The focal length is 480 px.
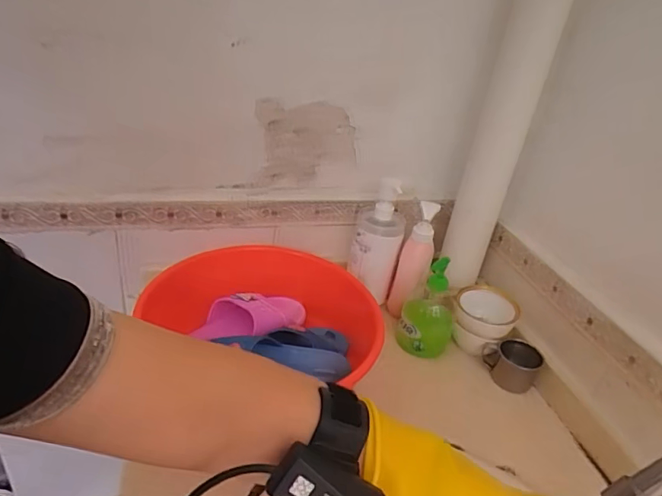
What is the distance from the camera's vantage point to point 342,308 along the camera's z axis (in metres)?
0.762

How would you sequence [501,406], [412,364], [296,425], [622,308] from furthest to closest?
[412,364]
[501,406]
[622,308]
[296,425]

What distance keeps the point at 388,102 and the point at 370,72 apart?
61 millimetres

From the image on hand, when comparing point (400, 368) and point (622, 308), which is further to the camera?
point (400, 368)

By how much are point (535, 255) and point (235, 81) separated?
20.79 inches

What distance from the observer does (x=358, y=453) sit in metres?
0.314

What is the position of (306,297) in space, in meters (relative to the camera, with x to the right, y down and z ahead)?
(-0.041, 0.082, 0.791)

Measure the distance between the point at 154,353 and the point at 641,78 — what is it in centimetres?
86.0

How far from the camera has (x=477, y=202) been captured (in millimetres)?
743

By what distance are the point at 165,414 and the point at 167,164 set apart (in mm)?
534

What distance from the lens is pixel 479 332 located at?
753 mm

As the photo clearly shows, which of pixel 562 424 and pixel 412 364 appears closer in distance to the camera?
pixel 562 424

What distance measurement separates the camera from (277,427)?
301mm

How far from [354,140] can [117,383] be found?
2.008 ft

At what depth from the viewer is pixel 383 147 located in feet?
2.643

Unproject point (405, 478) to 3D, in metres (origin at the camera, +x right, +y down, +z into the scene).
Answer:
(0.049, 0.149, 0.312)

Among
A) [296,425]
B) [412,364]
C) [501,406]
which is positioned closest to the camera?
[296,425]

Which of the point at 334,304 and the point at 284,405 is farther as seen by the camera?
the point at 334,304

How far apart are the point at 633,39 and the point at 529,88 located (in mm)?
160

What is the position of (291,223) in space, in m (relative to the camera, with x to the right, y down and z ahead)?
(-0.069, -0.042, 0.829)

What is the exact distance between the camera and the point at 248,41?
0.692 metres

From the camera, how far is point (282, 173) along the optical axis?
2.625ft

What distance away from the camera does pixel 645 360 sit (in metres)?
0.580
